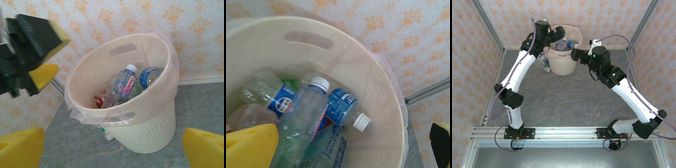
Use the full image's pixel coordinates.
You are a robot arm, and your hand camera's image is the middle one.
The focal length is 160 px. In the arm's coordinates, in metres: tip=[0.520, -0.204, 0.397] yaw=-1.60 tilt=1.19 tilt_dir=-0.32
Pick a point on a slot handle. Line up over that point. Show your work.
Slot handle: pixel (308, 40)
Going straight down, the gripper lands at: (280, 161)
Error right in the image ≈ -0.011 m, ignoring height (the point only appears right of the landing spot because of the viewpoint)
Error up in the image ≈ 0.188 m
Image right, in the arm's axes = (cos(yaw), sin(yaw)) = (cos(-1.60), sin(-1.60)) = (-0.029, -1.000)
Image up, in the arm's axes = (-sin(yaw), cos(yaw)) = (1.000, -0.029)
Move = error right * image right + error up * image up = -0.011 * (-0.029, -1.000) + 0.188 * (1.000, -0.029) = (0.188, 0.006) m
New position = tip + move = (0.520, -0.204) + (0.188, 0.006) = (0.708, -0.198) m
Distance to move = sqrt(0.188^2 + 0.006^2) = 0.188 m
Lined up before moving (within 0.02 m)? 0.188 >= 0.02, so no
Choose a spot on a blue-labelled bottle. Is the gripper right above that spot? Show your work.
Blue-labelled bottle: pixel (343, 110)
Going straight down, the gripper lands at: (280, 161)
Error right in the image ≈ 0.084 m
Error up in the image ≈ 0.086 m
Image right, in the arm's axes = (cos(yaw), sin(yaw)) = (cos(-1.60), sin(-1.60)) = (-0.029, -1.000)
Image up, in the arm's axes = (-sin(yaw), cos(yaw)) = (1.000, -0.029)
Move = error right * image right + error up * image up = 0.084 * (-0.029, -1.000) + 0.086 * (1.000, -0.029) = (0.084, -0.086) m
New position = tip + move = (0.520, -0.204) + (0.084, -0.086) = (0.604, -0.290) m
Distance to move = sqrt(0.084^2 + (-0.086)^2) = 0.120 m
Lined up (within 0.02 m)? 0.120 >= 0.02, so no
